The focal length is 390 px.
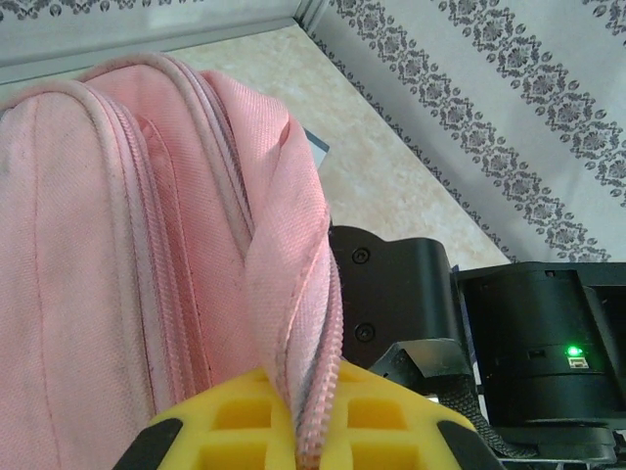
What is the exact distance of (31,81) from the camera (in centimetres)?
42.8

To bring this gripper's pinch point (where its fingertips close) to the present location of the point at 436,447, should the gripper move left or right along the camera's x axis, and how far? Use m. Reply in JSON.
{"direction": "right", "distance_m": 0.019}

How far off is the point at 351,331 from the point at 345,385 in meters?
0.05

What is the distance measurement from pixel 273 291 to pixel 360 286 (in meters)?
0.05

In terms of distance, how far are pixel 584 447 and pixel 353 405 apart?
0.13 meters

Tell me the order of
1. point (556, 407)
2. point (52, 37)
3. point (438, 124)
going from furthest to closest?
point (438, 124) → point (52, 37) → point (556, 407)

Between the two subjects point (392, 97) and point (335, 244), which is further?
point (392, 97)

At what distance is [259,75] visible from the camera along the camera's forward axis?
2.009ft

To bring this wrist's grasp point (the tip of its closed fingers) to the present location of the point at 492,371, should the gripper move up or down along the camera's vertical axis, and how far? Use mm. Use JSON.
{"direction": "down", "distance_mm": 24}

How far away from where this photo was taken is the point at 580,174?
63.1 centimetres

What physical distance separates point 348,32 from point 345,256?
75.3 centimetres

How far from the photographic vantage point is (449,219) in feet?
2.20

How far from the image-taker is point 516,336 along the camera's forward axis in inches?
6.40

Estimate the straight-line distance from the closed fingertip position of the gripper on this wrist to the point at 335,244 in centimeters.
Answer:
5.6

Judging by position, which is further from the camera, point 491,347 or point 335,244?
point 491,347

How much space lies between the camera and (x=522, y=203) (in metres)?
0.71

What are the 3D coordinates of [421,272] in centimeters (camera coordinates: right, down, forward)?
(3.6, 1.1, 12.2)

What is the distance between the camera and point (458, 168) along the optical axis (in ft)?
2.47

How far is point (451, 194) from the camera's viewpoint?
2.583 feet

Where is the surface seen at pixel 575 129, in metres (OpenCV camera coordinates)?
(0.429, -0.173, 0.606)

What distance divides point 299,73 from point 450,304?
2.057 feet

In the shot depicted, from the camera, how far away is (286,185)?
0.10 m

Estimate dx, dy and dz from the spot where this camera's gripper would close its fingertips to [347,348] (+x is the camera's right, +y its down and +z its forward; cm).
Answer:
(1.2, 0.0, 2.5)

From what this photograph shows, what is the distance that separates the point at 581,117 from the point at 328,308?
0.70 meters

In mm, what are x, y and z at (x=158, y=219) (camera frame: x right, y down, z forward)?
(-47, -6, 121)

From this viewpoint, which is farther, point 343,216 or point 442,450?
point 343,216

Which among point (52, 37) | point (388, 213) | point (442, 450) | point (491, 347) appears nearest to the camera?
point (442, 450)
